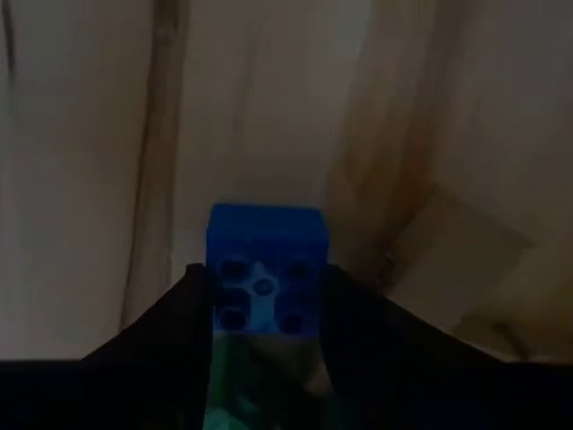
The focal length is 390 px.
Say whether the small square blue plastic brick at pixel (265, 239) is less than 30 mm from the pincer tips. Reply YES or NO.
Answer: YES
